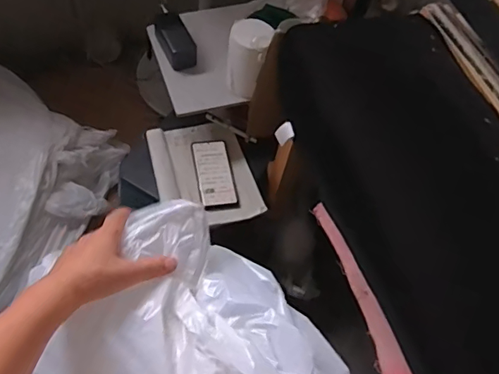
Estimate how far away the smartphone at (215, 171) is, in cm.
98.4
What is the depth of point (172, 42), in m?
1.001
